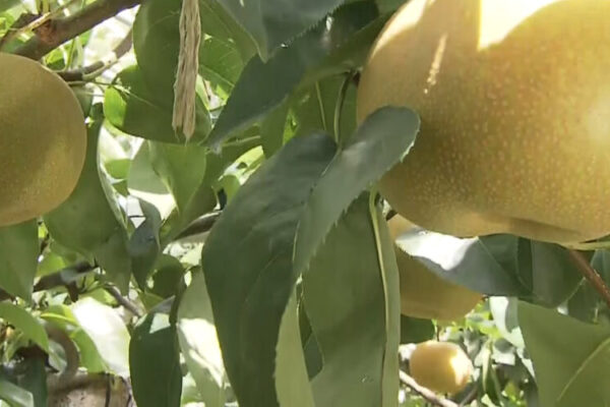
From the lens, the green leaf at [260, 265] is about 38.3 centimetres away.
